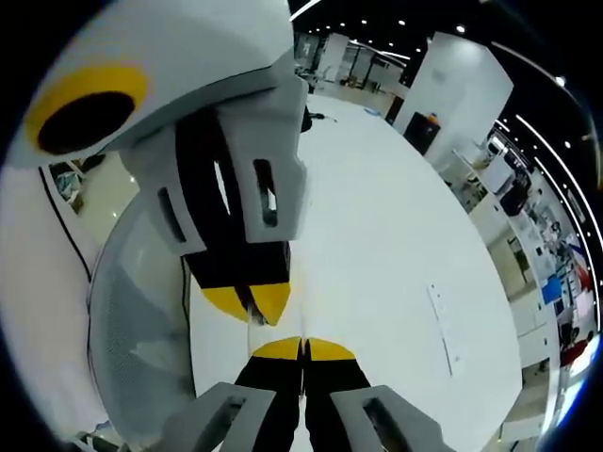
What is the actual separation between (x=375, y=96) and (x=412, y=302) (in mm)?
6206

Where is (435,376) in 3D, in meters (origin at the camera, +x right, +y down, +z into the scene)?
(0.327, 0.328, 0.323)

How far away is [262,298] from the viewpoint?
10.6cm

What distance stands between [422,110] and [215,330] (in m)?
3.304

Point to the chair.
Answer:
(132, 311)

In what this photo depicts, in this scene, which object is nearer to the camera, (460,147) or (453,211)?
(453,211)

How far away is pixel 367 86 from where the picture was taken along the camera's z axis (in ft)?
14.649

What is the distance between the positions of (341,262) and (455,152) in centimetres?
259.5

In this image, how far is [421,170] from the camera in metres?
0.911

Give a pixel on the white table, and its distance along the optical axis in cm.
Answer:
[396,245], 52.7 cm

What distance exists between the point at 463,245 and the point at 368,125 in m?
0.959

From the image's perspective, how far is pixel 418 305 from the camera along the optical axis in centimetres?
42.9

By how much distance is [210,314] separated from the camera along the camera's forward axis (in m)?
0.324

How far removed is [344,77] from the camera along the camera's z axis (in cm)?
444.3

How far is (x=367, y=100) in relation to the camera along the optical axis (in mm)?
4322

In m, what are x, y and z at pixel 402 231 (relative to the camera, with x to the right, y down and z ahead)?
(0.315, -0.035, 0.569)

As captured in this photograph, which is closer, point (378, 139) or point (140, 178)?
point (140, 178)

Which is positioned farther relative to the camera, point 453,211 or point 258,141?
point 453,211

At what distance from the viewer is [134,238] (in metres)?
0.274
